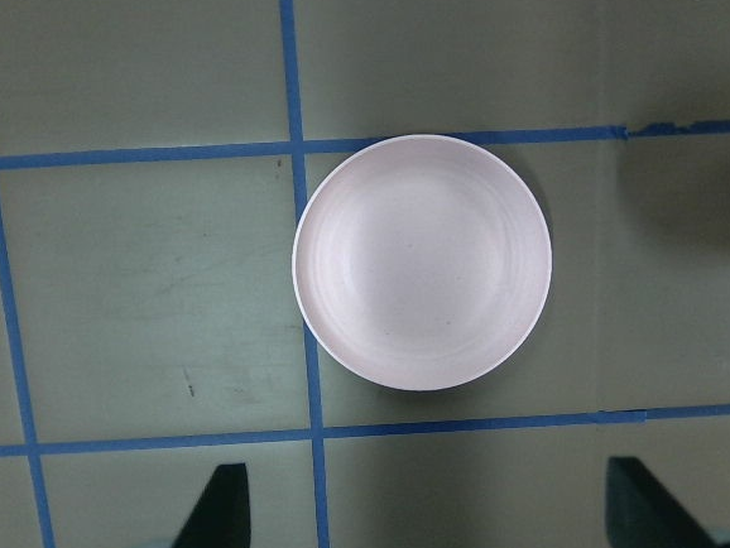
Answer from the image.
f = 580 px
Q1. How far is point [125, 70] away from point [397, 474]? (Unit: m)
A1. 0.396 m

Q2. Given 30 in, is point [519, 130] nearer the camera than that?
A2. Yes

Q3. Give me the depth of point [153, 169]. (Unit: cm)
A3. 46.0 cm

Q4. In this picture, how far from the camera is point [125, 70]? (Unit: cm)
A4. 44.5 cm

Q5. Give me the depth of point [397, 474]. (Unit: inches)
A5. 20.1 in

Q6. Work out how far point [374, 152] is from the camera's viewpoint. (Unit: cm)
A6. 43.4 cm

